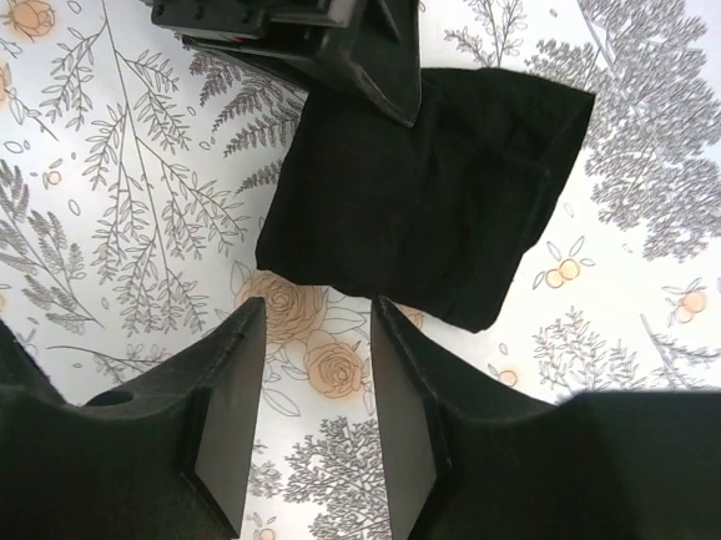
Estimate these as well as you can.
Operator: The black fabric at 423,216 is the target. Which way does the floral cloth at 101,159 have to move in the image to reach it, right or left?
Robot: right
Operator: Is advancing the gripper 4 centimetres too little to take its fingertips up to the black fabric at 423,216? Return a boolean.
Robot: True
